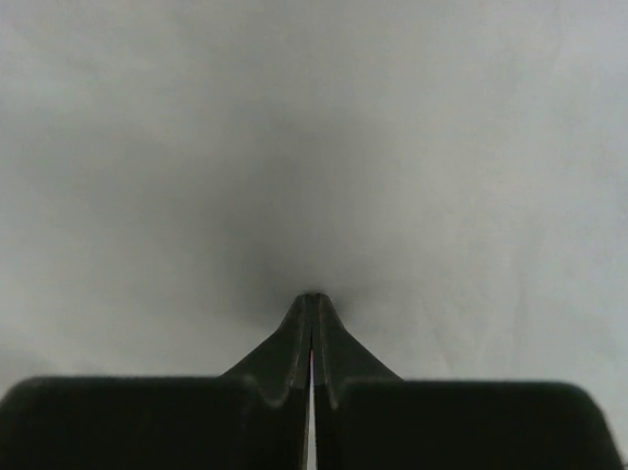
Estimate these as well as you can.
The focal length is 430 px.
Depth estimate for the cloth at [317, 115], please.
11.5 centimeters
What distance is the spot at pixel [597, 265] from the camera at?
13.4 centimeters
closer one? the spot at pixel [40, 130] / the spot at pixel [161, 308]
The spot at pixel [40, 130]
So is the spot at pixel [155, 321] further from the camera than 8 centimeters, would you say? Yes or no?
Yes
